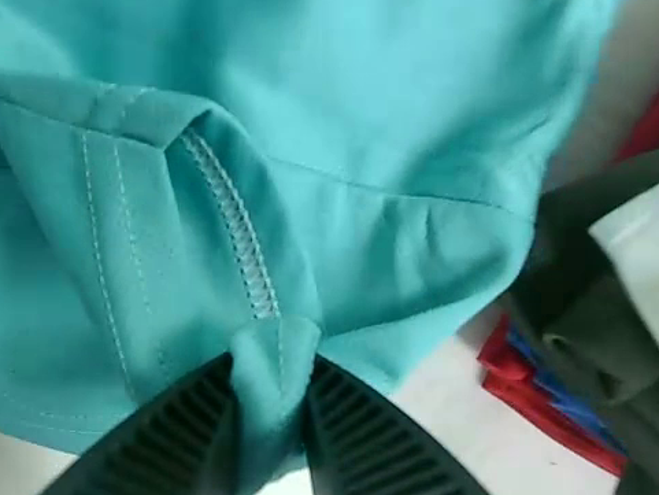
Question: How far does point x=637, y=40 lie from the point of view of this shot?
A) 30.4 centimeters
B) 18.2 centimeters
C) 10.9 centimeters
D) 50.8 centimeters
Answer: B)

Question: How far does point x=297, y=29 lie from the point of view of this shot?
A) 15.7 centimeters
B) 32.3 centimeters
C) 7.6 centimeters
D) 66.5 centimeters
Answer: A)

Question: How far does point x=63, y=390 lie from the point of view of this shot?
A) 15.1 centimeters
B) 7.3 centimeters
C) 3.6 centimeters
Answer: A)

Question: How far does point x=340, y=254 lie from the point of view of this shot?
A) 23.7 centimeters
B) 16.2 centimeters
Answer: B)

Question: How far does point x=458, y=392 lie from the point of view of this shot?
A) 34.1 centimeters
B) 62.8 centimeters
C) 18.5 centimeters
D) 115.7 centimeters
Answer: C)

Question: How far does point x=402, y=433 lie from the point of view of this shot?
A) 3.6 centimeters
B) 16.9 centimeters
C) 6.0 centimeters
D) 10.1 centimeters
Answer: D)

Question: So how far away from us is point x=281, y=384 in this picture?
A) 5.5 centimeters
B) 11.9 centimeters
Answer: B)

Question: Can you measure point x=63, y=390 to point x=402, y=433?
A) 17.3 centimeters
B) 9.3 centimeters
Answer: B)

